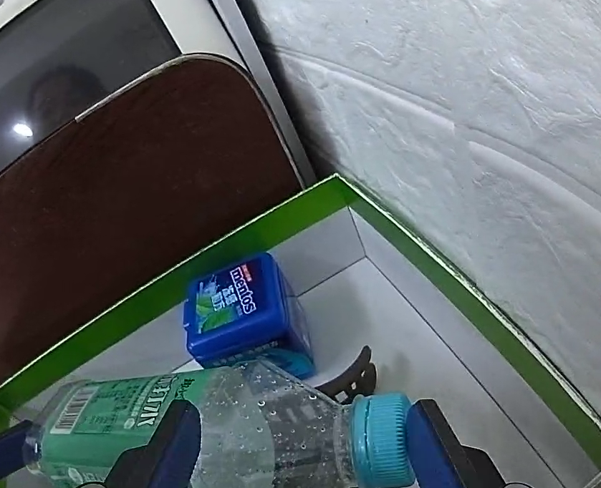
Am I right that the spot at (501, 365) is closer to the camera than the spot at (31, 373), or not? Write 1 for yes and 0 for no. -> 1
The spot at (234, 49) or the spot at (516, 432): which one is farther away from the camera? -> the spot at (234, 49)
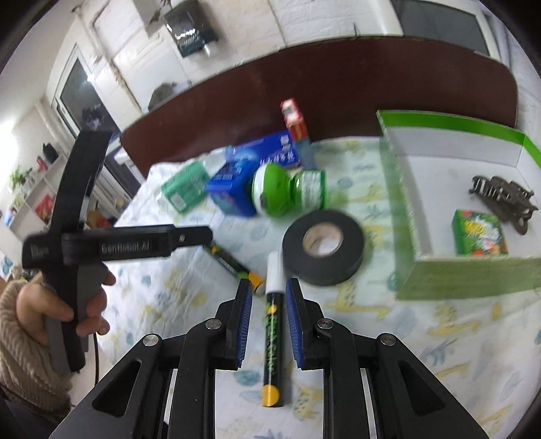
Am I right that the spot at (126, 205) is closer to the camera than the spot at (344, 275), or not? Write 1 for yes and 0 for no. -> 0
The spot at (334, 66) or the spot at (337, 130): which one is farther away from the camera? -> the spot at (337, 130)
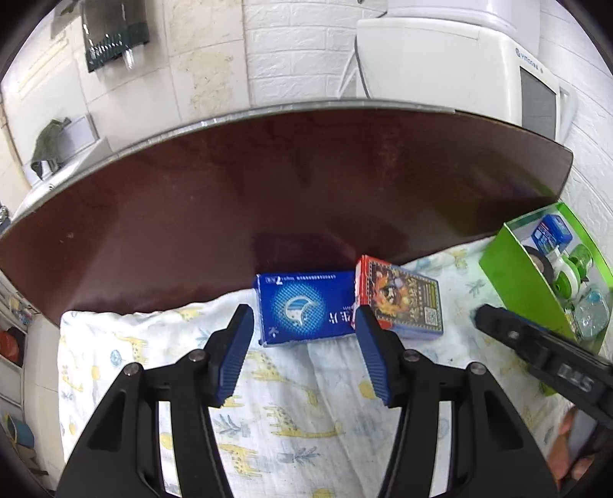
Am I right that the spot at (392, 366) is closer to the camera than the spot at (308, 274), or not? Write 1 for yes and 0 for no. -> 1
The spot at (154, 121) or the spot at (241, 396): which one is farther away from the camera? -> the spot at (154, 121)
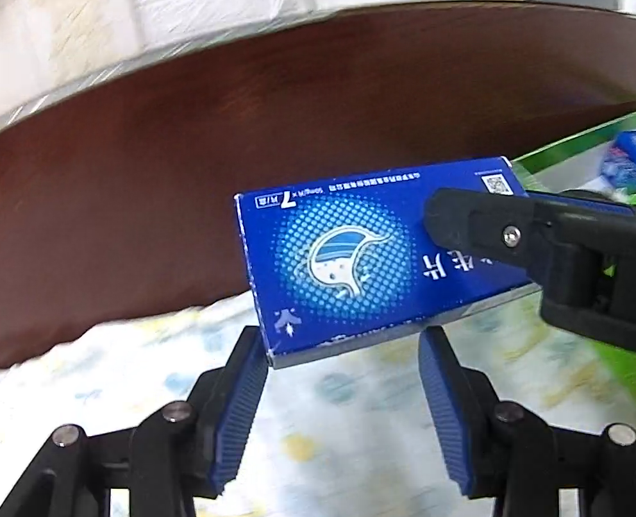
Am I right that the spot at (170, 250) is closer to the camera than the spot at (91, 464), or not? Write 1 for yes and 0 for no. -> 0
The spot at (310, 215) or the spot at (269, 512): which one is farther away from the camera? -> the spot at (269, 512)
